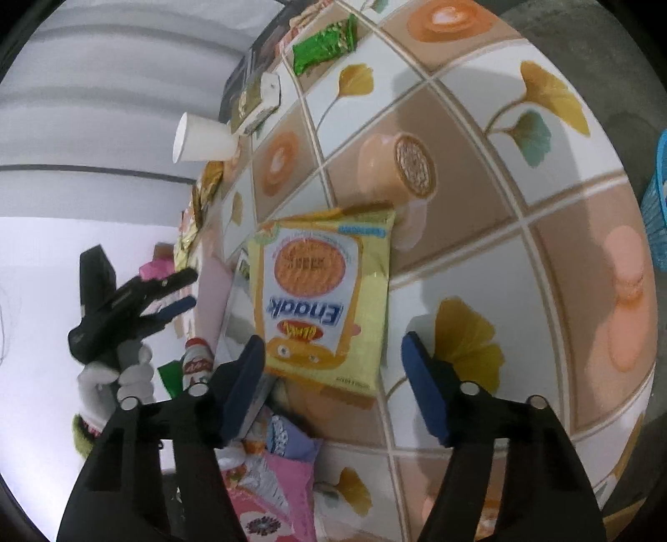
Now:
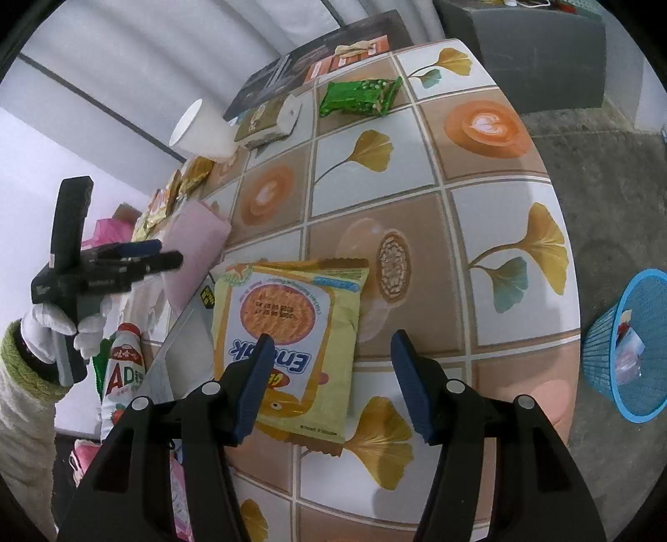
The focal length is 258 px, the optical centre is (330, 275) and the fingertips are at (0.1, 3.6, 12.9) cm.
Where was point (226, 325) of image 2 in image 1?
[262, 284]
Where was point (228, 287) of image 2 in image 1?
[260, 247]
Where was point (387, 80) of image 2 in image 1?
[341, 20]
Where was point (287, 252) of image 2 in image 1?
[312, 198]
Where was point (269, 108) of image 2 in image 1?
[250, 90]
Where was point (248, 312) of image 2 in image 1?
[281, 268]
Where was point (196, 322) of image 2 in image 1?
[240, 295]
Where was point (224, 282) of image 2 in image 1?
[256, 243]
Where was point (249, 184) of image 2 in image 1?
[260, 162]
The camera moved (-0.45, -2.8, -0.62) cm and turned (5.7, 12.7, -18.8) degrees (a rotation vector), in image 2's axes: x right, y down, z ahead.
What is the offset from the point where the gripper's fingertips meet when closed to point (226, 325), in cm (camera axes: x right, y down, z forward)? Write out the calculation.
Match in image 1: (262, 284)
Lens distortion: too large to triangulate
Depth ≈ 14.4 cm
Right of the camera ≈ -6.2 cm
Down from the camera ≈ 3.0 cm
From the fingertips = (right, down, depth) − fingertips = (-6.2, 3.0, 14.4) − (0.1, 3.6, 12.9) = (-6.3, -0.6, 1.5) cm
Between the fingers? no
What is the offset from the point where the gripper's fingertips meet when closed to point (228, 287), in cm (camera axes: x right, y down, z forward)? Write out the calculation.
Match in image 1: (260, 247)
Lens distortion: small
Corrected for the turn = (260, 247) rotated by (-5.7, -12.7, 18.8) degrees = (206, 239)
Shift in y = 239 − 287 = -48 px
Pixels from centre = 239 − 275 = -36 px
Depth = (focal length × move down − pixels from centre × move ahead) ÷ shift = (258 × (-2.8) − (-36) × (-0.62)) ÷ (-48) = (-722.4 − 22.32) ÷ (-48) = -744.72 ÷ (-48) = 15.5 cm
Right of the camera ≈ -6.5 cm
Down from the camera ≈ 0.7 cm
From the fingertips = (right, down, depth) − fingertips = (-6.5, 0.7, 15.5) − (0.1, 3.6, 12.9) = (-6.6, -2.9, 2.6) cm
Between the fingers? no
